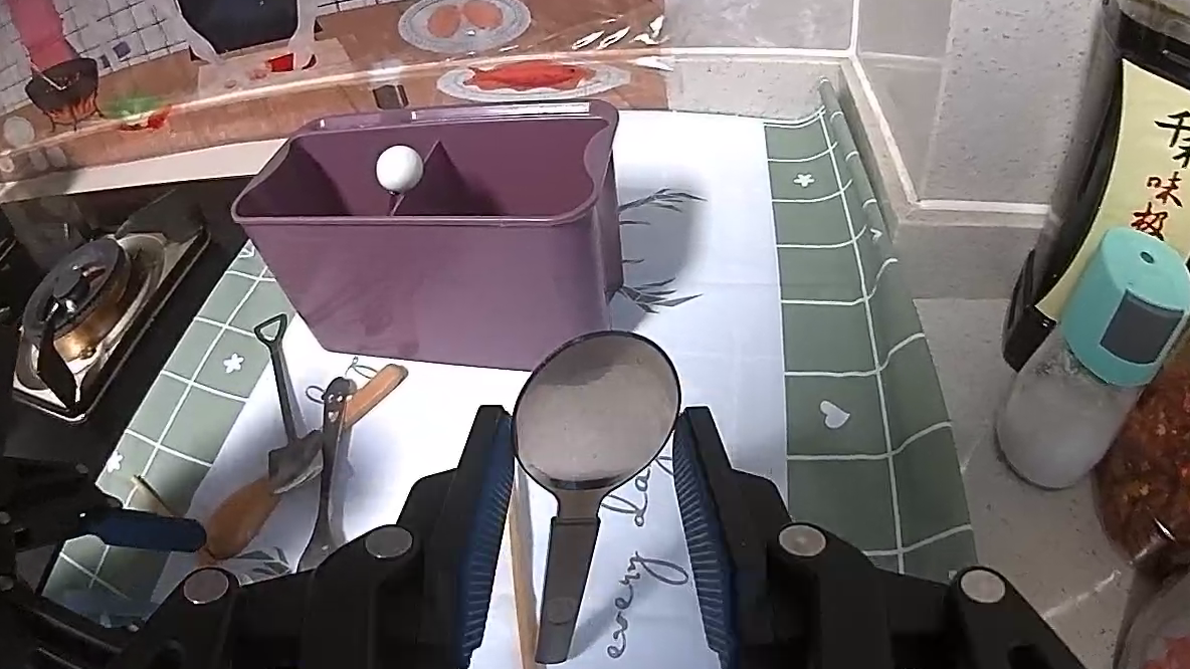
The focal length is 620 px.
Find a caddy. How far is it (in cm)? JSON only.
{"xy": [445, 275], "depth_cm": 27.5}
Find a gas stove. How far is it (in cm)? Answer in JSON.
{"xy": [83, 286], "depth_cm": 37.8}
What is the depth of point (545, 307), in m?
0.279
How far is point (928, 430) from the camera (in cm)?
23.6
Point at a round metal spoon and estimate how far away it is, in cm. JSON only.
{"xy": [600, 411], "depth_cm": 12.3}
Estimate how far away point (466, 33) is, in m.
0.487
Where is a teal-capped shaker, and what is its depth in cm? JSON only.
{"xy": [1098, 357], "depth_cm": 17.5}
